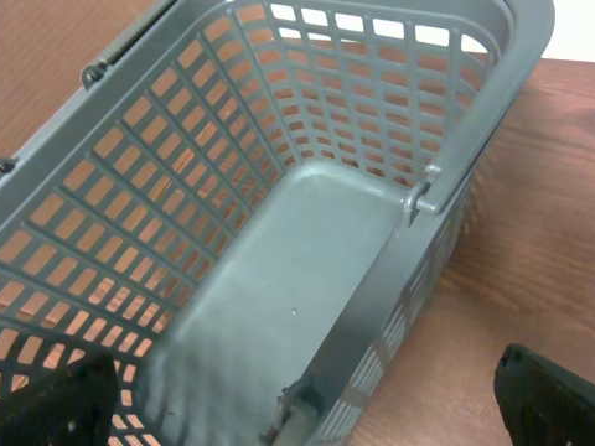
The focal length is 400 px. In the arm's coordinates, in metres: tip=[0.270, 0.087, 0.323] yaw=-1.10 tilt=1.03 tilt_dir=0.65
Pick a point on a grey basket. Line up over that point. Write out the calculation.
Grey basket: pixel (120, 247)
Going straight down, the gripper lands at: (349, 402)
Offset right in the picture ≈ -0.233 m
Offset up in the picture ≈ 0.158 m
Picture right, in the arm's axes = (cos(yaw), sin(yaw)) = (cos(-1.10), sin(-1.10)) = (0.454, -0.891)
Picture up, in the arm's axes = (-sin(yaw), cos(yaw)) = (0.891, 0.454)
Move = offset right × picture right + offset up × picture up = -0.233 × (0.454, -0.891) + 0.158 × (0.891, 0.454) = (0.035, 0.279) m
Target = tip + move = (0.270, 0.087) + (0.035, 0.279) = (0.305, 0.366) m
Length of the move = √(0.035² + 0.279²) = 0.281 m
Lined up before the move (within 0.02 m)? 0.281 ≥ 0.02, so no
